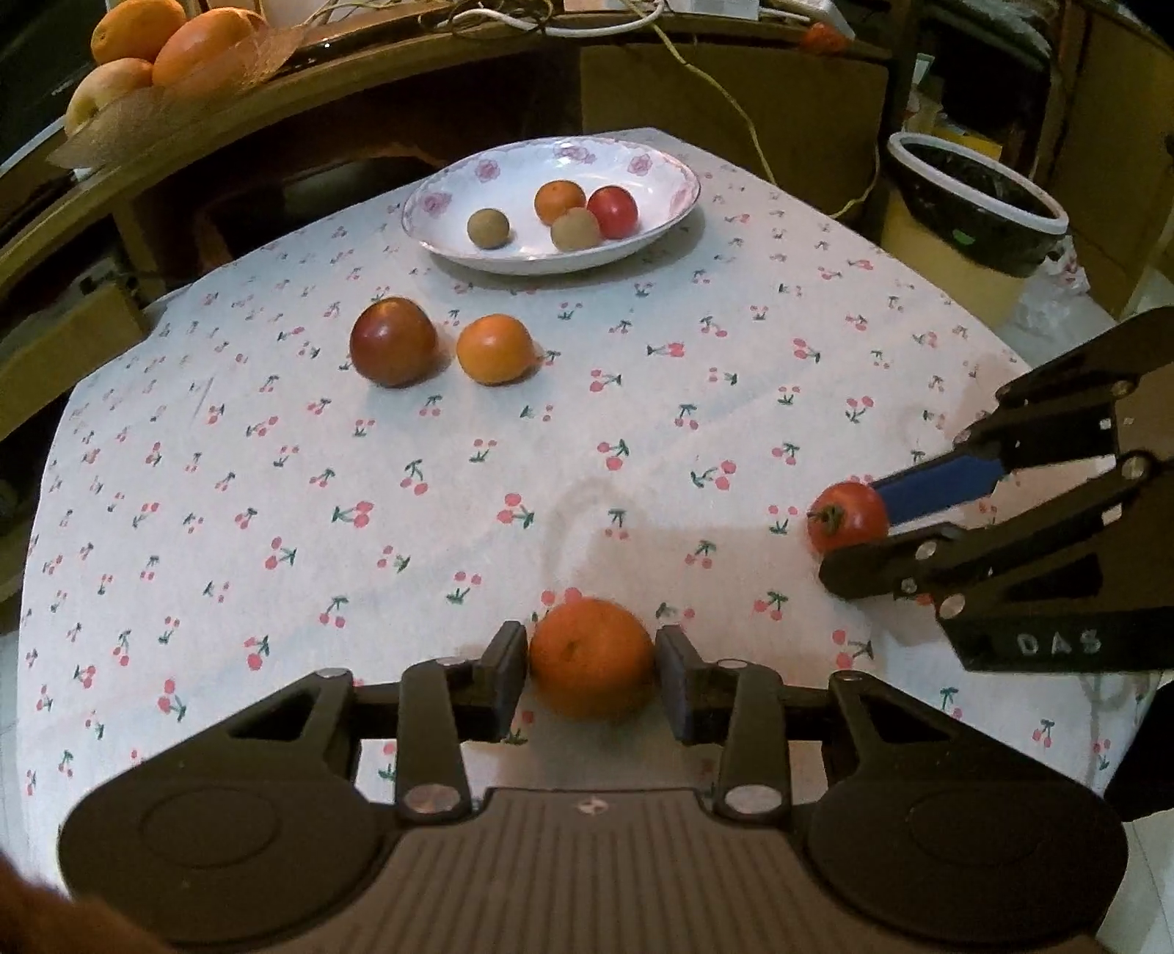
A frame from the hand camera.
**Question:** how far is it the lined bin at pixel (976, 199) to the dark red tomato at pixel (392, 341)
Report lengths in inches.
**Answer:** 23.5 in

**Question:** how far is it the orange at pixel (495, 348) to the cherry-print tablecloth at pixel (293, 513)
Report lengths in inches.
**Answer:** 4.4 in

**Question:** How far off is the flowered white plate at pixel (440, 199) from whoever took this picture? Report lengths in inches.
**Answer:** 12.3 in

**Question:** What's the minimum gripper opening that fits around the orange at pixel (495, 348)? Report lengths in inches.
**Answer:** 1.3 in

**Question:** I want the one farther from the camera, the lined bin at pixel (976, 199) or the cherry-print tablecloth at pixel (293, 513).
**Answer:** the lined bin

